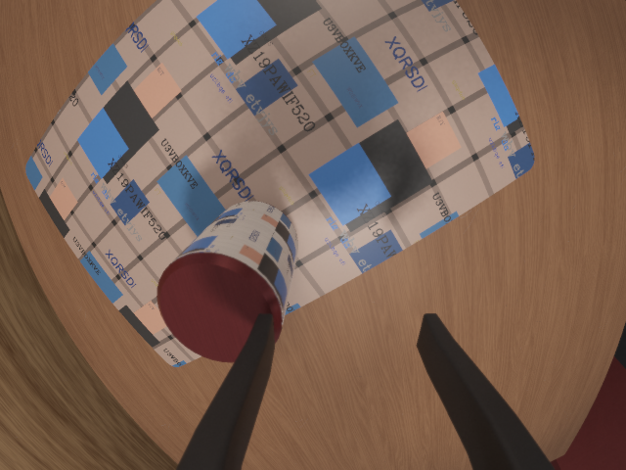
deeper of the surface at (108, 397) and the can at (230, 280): The surface at (108, 397).
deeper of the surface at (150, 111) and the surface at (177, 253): The surface at (177, 253).
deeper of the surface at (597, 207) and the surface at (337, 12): The surface at (597, 207).
